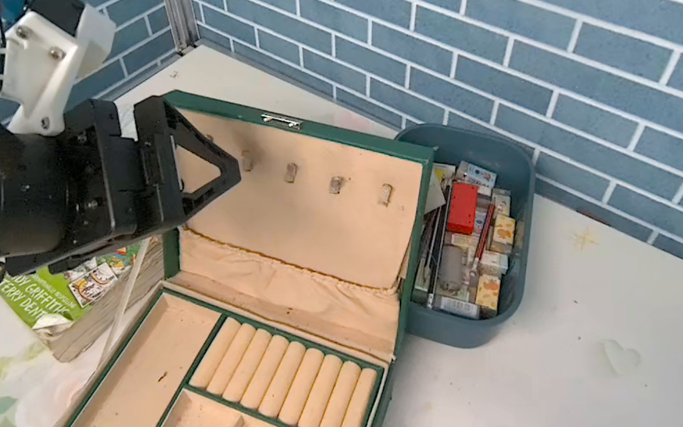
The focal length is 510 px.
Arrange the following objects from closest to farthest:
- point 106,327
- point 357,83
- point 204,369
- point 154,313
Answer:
1. point 204,369
2. point 154,313
3. point 106,327
4. point 357,83

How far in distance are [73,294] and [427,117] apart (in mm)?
473

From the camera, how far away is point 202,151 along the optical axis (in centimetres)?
28.5

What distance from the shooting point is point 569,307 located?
1.776 feet

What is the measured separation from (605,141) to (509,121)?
0.112 meters

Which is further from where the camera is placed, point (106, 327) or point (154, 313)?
point (106, 327)

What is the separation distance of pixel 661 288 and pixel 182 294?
1.642 ft

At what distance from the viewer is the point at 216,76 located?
2.606ft

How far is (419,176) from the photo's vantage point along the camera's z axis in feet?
1.243

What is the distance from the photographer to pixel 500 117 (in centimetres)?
63.3

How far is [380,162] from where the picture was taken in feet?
1.267

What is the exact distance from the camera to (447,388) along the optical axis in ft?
1.604

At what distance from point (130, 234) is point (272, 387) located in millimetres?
214

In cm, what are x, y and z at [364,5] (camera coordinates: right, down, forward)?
(3.2, -25.5, 64.8)

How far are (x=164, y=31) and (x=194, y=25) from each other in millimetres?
52

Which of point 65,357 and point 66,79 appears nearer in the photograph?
point 66,79

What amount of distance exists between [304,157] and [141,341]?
209 mm

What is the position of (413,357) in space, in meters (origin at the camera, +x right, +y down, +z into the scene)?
(0.071, 0.128, 0.506)

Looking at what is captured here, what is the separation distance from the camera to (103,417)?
418mm

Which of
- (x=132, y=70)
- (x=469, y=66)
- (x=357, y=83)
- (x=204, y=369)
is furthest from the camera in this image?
(x=132, y=70)

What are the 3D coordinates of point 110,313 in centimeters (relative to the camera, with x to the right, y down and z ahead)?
(-22.4, 8.9, 51.1)

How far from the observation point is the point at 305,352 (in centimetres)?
45.6

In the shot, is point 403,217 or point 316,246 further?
point 316,246
